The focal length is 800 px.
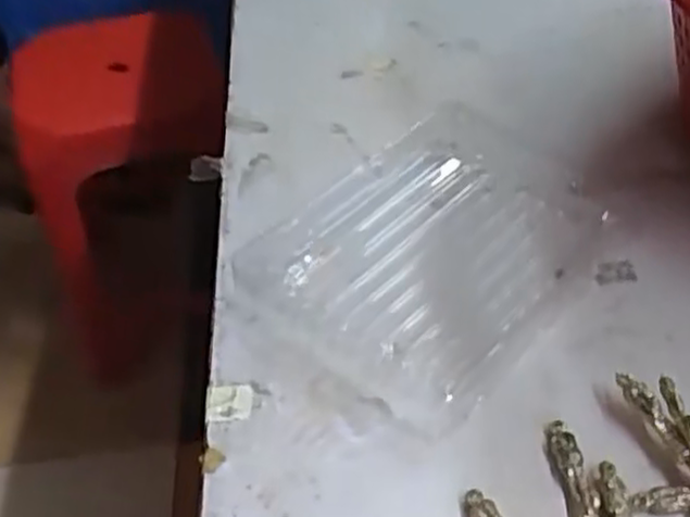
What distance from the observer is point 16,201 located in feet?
4.949

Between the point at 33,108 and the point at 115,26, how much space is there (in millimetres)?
150

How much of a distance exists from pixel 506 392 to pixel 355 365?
0.245ft

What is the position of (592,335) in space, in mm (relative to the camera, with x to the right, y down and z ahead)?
(124, 38, 390)

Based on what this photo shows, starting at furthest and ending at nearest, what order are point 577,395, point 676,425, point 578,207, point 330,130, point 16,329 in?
1. point 16,329
2. point 330,130
3. point 578,207
4. point 577,395
5. point 676,425

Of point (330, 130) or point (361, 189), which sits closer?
point (361, 189)

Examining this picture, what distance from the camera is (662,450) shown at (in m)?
0.332

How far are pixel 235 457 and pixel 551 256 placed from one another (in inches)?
7.62

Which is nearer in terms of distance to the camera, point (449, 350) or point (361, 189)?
point (449, 350)

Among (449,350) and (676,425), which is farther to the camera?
(449,350)

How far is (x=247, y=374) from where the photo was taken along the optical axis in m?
0.397

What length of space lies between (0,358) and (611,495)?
46.65 inches

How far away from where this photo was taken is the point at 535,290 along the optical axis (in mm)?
414

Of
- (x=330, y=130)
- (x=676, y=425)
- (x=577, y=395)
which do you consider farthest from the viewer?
(x=330, y=130)

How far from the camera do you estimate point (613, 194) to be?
45.6 centimetres

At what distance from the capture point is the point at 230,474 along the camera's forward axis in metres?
0.360

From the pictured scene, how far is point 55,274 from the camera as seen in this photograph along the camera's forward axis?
1.402 meters

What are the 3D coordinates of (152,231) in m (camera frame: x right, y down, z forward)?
(-0.296, -0.039, 1.333)

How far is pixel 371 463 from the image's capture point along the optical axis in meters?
0.355

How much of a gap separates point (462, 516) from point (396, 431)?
53 millimetres

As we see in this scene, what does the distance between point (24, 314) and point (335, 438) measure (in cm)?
113.3

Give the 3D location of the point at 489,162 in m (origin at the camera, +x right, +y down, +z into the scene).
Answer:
(0.088, -0.058, 0.482)

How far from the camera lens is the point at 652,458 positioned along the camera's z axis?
334 mm
